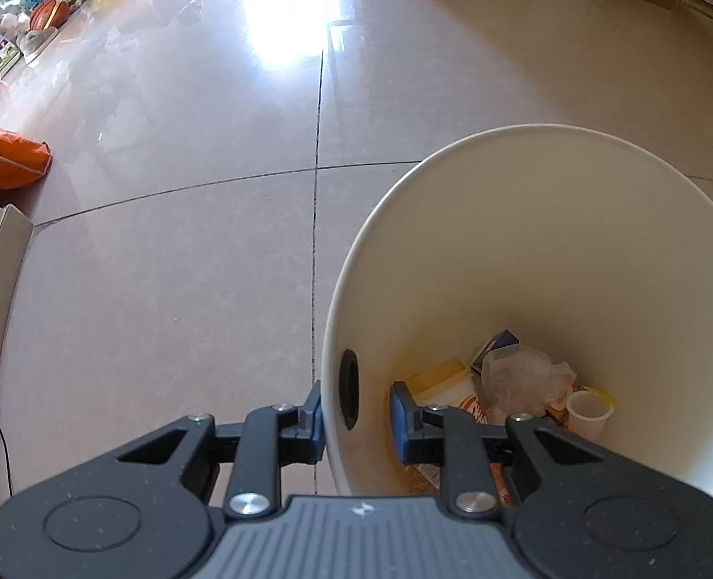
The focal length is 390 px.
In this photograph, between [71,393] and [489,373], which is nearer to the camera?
[489,373]

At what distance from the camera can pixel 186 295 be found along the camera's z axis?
17.75 inches

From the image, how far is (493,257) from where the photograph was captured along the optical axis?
24.1cm

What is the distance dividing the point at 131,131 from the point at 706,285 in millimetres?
812

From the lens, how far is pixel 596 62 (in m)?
0.603

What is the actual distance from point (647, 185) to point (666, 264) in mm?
53

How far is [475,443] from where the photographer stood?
8.5cm

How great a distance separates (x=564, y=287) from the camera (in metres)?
0.256

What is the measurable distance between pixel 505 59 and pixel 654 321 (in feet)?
1.960

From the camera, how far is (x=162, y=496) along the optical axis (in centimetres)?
6.1

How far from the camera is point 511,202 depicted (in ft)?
0.656

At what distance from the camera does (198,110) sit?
0.595 metres

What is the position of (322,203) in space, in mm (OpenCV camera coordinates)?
(-43, -107, 486)

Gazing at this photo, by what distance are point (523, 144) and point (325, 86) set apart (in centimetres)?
50.8

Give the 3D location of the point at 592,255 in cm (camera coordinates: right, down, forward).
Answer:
(15.0, -2.3, 21.9)

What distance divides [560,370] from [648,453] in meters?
0.117

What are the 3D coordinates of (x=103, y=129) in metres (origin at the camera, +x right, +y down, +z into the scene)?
(-0.508, -0.323, 0.624)

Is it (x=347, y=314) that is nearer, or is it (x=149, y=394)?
(x=347, y=314)

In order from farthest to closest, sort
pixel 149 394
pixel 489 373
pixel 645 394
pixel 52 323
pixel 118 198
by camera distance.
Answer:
pixel 118 198, pixel 52 323, pixel 149 394, pixel 489 373, pixel 645 394

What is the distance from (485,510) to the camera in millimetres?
60

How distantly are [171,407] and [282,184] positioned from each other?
31.1 cm

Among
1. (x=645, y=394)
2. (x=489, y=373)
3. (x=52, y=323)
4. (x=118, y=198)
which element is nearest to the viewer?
(x=645, y=394)

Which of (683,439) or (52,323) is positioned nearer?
(683,439)
